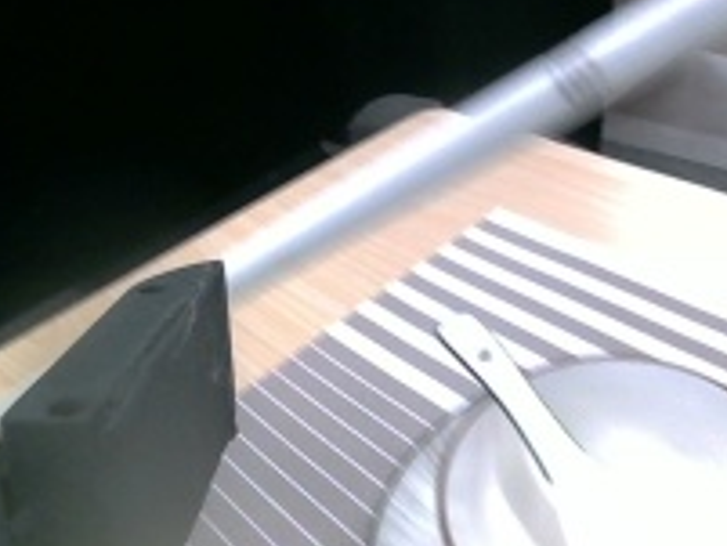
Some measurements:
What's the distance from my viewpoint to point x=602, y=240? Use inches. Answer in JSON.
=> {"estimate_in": 18.4}
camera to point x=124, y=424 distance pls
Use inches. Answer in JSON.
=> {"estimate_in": 2.4}
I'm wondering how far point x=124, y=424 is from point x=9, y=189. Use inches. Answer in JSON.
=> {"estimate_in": 54.6}
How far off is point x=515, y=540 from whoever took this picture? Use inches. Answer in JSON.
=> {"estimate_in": 11.3}
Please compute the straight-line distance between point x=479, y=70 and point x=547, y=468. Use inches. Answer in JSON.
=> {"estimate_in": 58.5}
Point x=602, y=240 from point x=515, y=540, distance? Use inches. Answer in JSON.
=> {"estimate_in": 9.2}
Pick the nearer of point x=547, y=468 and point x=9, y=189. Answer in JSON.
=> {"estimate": "point x=547, y=468"}
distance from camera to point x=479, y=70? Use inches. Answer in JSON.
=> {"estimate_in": 65.2}
